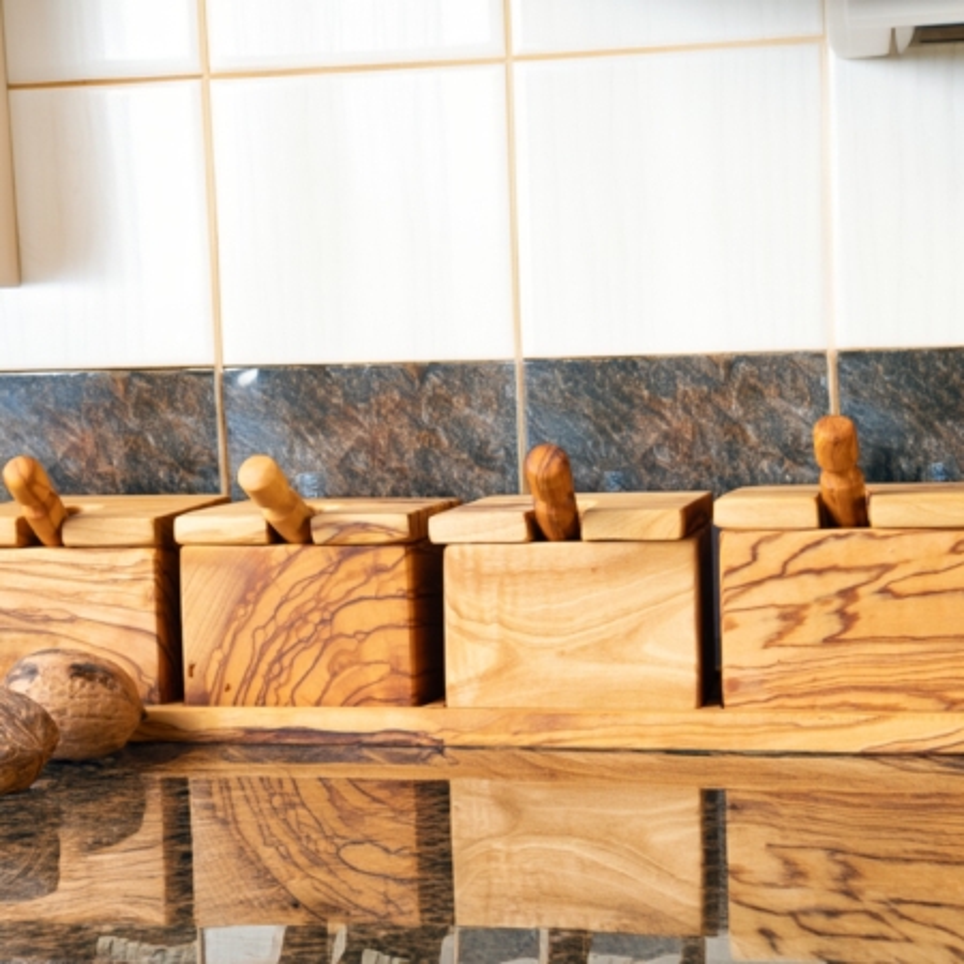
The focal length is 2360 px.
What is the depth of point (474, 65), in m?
0.793
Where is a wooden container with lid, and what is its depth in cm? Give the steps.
Position in the image: (309, 600)
Edges: (183, 588), (440, 611)
Apparent size = √((440 − 183)² + (611 − 588)²) = 258 px
Actual size ≈ 8.0 cm
Depth = focal length × actual size ÷ apparent size = 2360 × 8.0 ÷ 258 = 73.2 cm
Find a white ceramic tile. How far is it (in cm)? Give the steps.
Position in the image: (671, 202)
Edges: (523, 313), (819, 91)
Apparent size = √((819 − 523)² + (313 − 91)²) = 370 px
Actual size ≈ 12.3 cm
Depth = focal length × actual size ÷ apparent size = 2360 × 12.3 ÷ 370 = 78.5 cm
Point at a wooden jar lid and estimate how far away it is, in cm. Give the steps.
Position in the image: (322, 523)
Edges: (176, 530), (457, 504)
Apparent size = √((457 − 176)² + (530 − 504)²) = 282 px
Actual size ≈ 8.7 cm
Depth = focal length × actual size ÷ apparent size = 2360 × 8.7 ÷ 282 = 72.8 cm
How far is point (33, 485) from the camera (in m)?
0.725
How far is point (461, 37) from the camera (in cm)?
79.3
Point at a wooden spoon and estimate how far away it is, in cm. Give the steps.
Position in the image: (840, 472)
Edges: (830, 416), (851, 528)
Apparent size = √((851 − 830)² + (528 − 416)²) = 114 px
Actual size ≈ 3.3 cm
Depth = focal length × actual size ÷ apparent size = 2360 × 3.3 ÷ 114 = 68.3 cm
